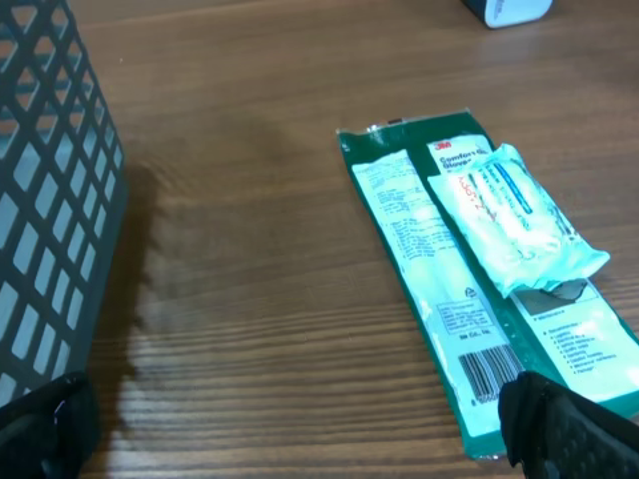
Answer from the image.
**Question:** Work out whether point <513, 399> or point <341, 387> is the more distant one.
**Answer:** point <341, 387>

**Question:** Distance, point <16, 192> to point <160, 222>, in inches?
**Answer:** 6.8 inches

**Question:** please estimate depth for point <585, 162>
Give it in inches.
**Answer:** 15.6 inches

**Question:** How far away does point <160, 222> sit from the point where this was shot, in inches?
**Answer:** 14.9 inches

